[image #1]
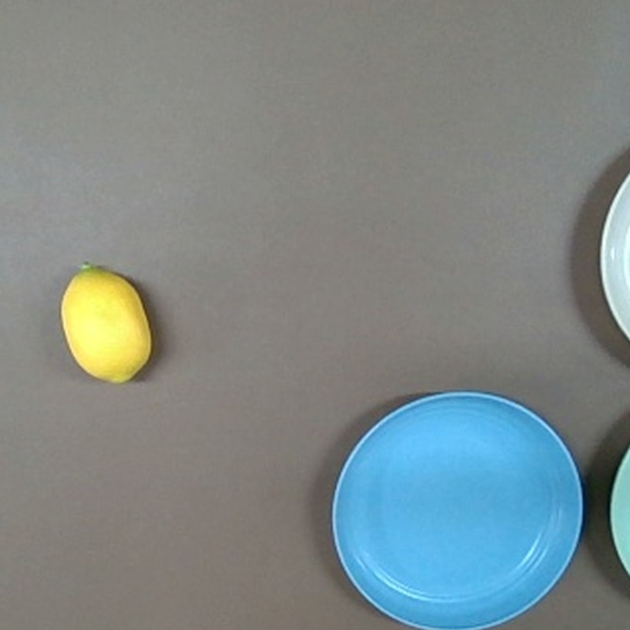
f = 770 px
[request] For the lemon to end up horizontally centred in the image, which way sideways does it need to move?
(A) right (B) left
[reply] (A) right
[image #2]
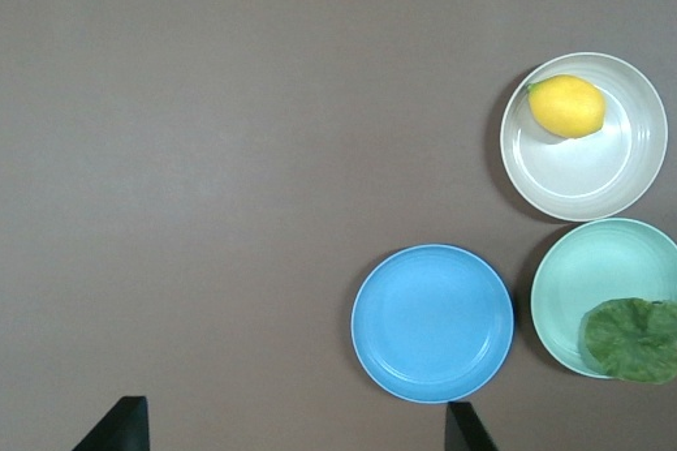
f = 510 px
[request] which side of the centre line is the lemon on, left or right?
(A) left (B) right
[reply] (B) right
